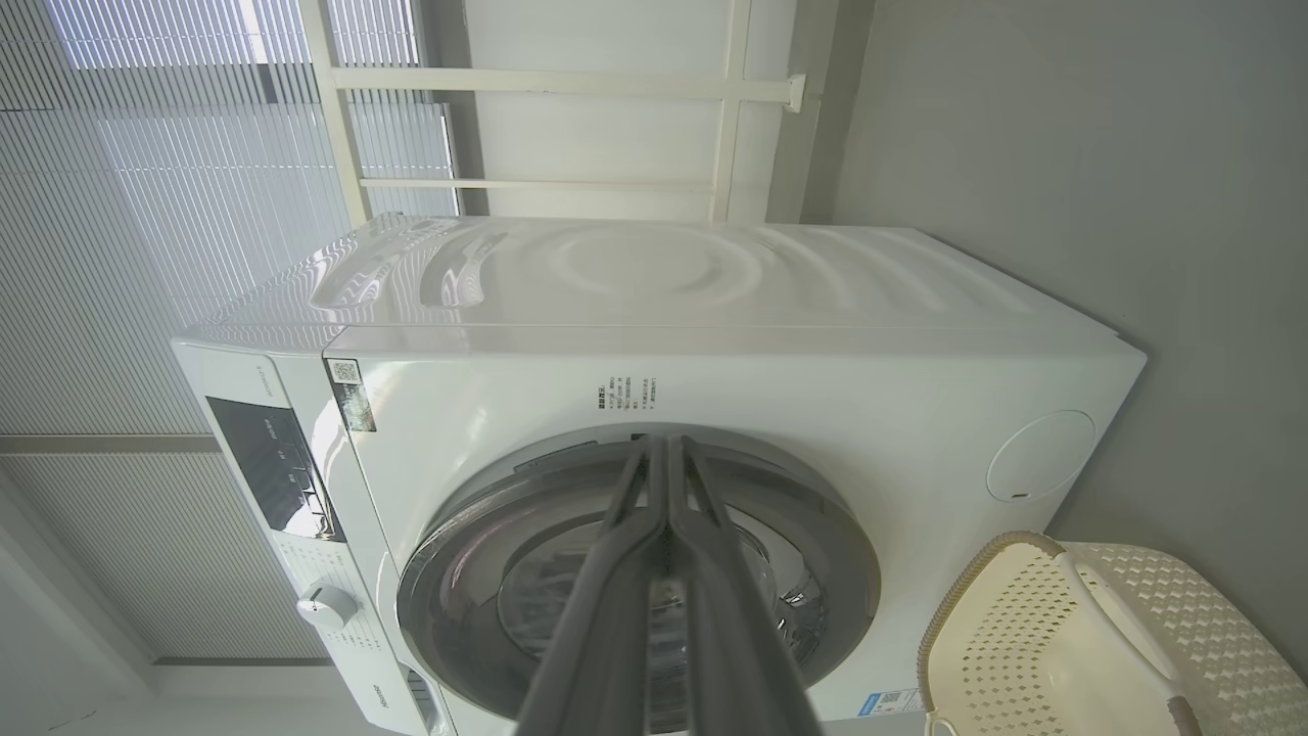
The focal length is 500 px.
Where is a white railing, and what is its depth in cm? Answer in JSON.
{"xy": [729, 88], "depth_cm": 109.6}
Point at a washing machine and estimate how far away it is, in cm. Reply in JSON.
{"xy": [437, 381], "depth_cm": 38.3}
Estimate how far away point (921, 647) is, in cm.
54.0
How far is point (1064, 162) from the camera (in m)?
0.523
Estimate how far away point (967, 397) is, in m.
0.420
